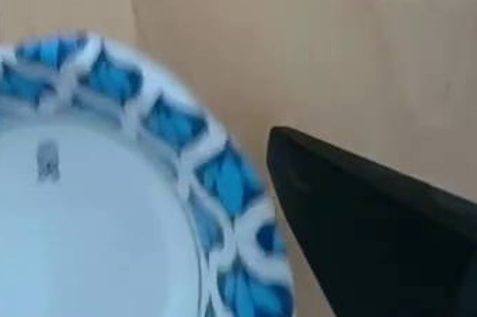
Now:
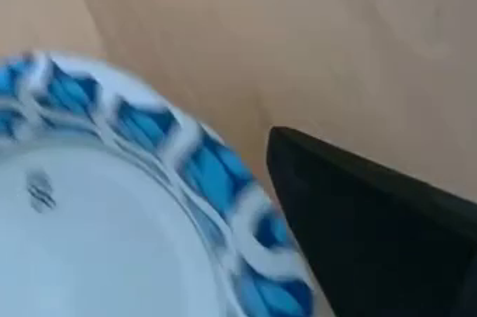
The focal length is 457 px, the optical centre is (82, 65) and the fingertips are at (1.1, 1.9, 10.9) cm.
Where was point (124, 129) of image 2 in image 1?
[153, 123]
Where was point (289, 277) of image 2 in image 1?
[277, 280]
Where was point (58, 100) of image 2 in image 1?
[98, 83]
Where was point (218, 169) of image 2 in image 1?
[236, 177]
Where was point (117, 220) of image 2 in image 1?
[116, 204]
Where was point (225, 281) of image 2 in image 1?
[210, 276]
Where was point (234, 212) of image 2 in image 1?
[241, 217]
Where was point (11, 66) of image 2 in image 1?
[63, 42]
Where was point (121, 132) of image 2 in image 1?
[149, 125]
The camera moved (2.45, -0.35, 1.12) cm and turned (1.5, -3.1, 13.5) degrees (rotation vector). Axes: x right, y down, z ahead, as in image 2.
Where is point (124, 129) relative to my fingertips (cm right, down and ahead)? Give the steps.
Same point in image 1: (153, 123)
Lens distortion: small
With the camera's turn undone = (153, 123) rotated by (-1.5, 3.1, -13.5) degrees = (192, 114)
Shift in x = 192 - 124 = 68 px
Pixels from centre = 192 - 82 = 110 px
Depth = (focal length * move right - pixels from centre * move ahead) / shift = (457 * 2.45 - 110 * 1.12) / 68 = (1119.65 - 123.2) / 68 = 996.45 / 68 = 14.7 cm
Right of the camera = (x - centre x) * depth / focal length = (124 - 82) * 14.7 / 457 = 1.4 cm
Down from the camera = (y - centre y) * depth / focal length = (129 - 65) * 14.7 / 457 = 2.1 cm
Offset = (right, down, depth) - fingertips = (1.4, 2.1, 14.7) - (1.1, 1.9, 10.9) = (0.3, 0.2, 3.8) cm
If I closed now, would that point be between the fingertips? no
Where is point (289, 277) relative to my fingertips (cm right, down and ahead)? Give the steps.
Same point in image 1: (277, 280)
Lens distortion: small
With the camera's turn undone = (277, 280) rotated by (-1.5, 3.1, -13.5) degrees = (358, 244)
Shift in x = 358 - 289 = 69 px
Pixels from centre = 358 - 82 = 276 px
Depth = (focal length * move right - pixels from centre * move ahead) / shift = (457 * 2.45 - 276 * 1.12) / 69 = (1119.65 - 309.12) / 69 = 810.53 / 69 = 11.7 cm
Right of the camera = (x - centre x) * depth / focal length = (289 - 82) * 11.7 / 457 = 5.3 cm
Down from the camera = (y - centre y) * depth / focal length = (277 - 65) * 11.7 / 457 = 5.4 cm
Offset = (right, down, depth) - fingertips = (5.3, 5.4, 11.7) - (1.1, 1.9, 10.9) = (4.2, 3.5, 0.8) cm
If I closed now, would that point be between the fingertips? no
